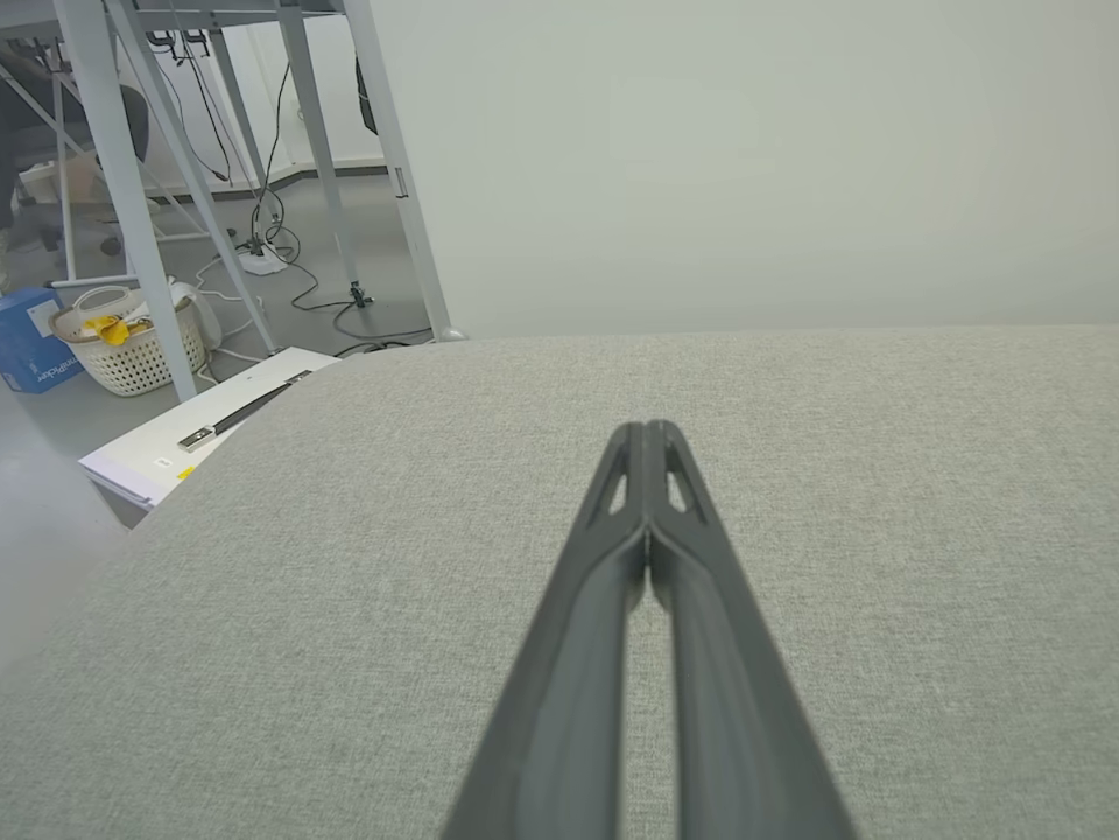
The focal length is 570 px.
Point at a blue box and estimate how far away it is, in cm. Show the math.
Pixel: (33, 357)
Endpoints: (5, 295), (50, 386)
Size in pixels = √((50 − 5)² + (386 − 295)²) = 102 px
True size ≈ 18.0 cm
Depth = focal length × true size / size in pixels = 570 × 18.0 / 102 = 100.6 cm
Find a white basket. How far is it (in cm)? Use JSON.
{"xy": [131, 371], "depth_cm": 101.6}
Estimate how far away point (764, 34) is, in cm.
54.1
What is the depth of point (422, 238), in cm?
67.2
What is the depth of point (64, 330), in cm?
100.6
